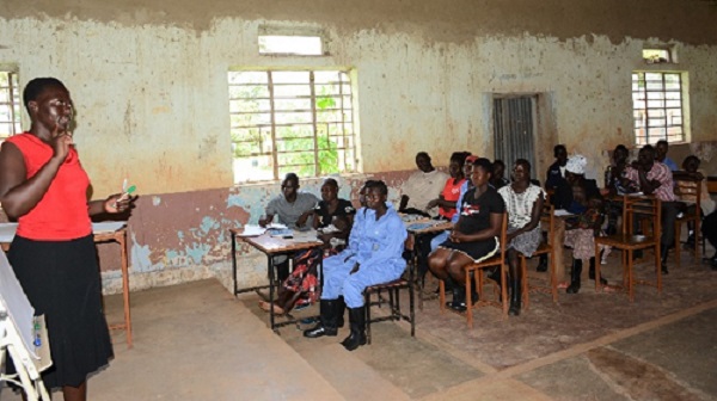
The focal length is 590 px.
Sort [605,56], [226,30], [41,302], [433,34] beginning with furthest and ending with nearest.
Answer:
[605,56]
[433,34]
[226,30]
[41,302]

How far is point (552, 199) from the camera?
7422mm

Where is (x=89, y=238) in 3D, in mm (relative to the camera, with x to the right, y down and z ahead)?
(-1161, 162, 2529)

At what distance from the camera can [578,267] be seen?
5832 millimetres

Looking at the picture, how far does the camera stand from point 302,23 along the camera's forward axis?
6879 mm

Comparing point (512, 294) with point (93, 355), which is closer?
point (93, 355)

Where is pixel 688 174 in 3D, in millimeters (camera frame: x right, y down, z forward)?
(4247, -330, 7547)

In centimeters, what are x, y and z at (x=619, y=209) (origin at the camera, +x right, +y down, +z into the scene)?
(317, 11, 713)

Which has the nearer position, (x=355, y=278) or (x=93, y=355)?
(x=93, y=355)

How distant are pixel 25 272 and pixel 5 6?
4.31 metres

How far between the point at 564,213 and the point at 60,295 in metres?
4.74

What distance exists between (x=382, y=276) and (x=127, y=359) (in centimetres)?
191

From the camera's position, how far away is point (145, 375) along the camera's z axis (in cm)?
354

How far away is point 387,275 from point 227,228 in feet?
8.58

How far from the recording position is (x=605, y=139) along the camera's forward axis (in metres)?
9.42

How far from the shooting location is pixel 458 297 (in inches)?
212

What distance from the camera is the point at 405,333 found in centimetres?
491

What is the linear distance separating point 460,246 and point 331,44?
10.5 ft

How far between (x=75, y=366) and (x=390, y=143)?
5491 millimetres

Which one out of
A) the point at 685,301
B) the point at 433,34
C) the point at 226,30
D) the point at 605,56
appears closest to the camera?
the point at 685,301

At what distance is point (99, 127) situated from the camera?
5.98 m

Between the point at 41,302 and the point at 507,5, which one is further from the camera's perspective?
the point at 507,5

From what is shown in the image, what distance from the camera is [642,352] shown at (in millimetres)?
4172
